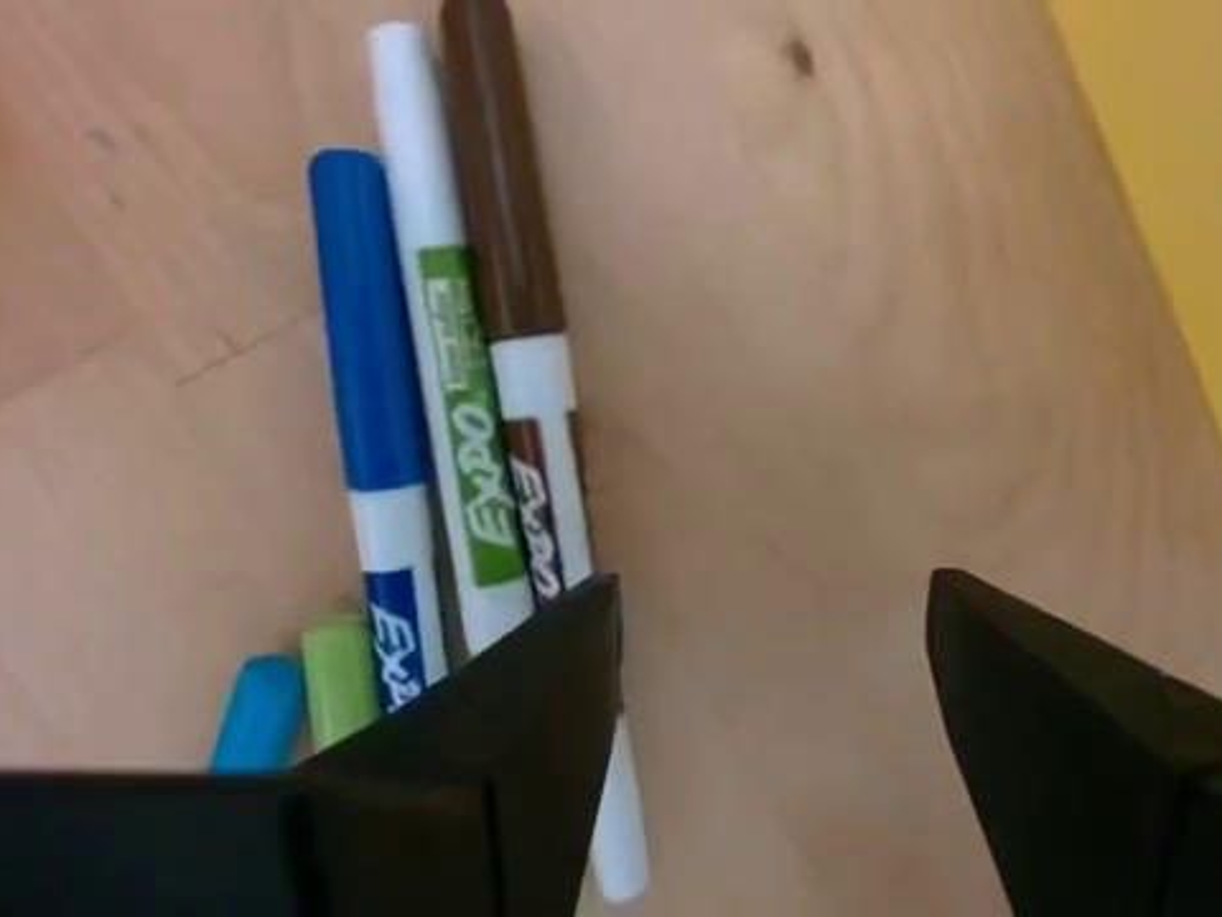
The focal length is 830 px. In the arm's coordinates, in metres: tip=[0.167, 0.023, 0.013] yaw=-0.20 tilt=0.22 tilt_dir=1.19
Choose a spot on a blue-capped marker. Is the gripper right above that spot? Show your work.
Blue-capped marker: pixel (375, 411)
Spot straight below the gripper: (749, 558)
Offset right in the picture ≈ -0.055 m
Offset up in the picture ≈ 0.024 m
Picture right, in the arm's axes = (cos(yaw), sin(yaw)) = (cos(-0.20), sin(-0.20)) = (0.980, -0.199)
Picture up, in the arm's axes = (-sin(yaw), cos(yaw)) = (0.199, 0.980)
Move = offset right × picture right + offset up × picture up = -0.055 × (0.980, -0.199) + 0.024 × (0.199, 0.980) = (-0.049, 0.034) m
Target = tip + move = (0.167, 0.023) + (-0.049, 0.034) = (0.118, 0.057) m
Length of the move = √((-0.049)² + 0.034²) = 0.060 m
Lined up (within 0.02 m)? 0.060 ≥ 0.02, so no
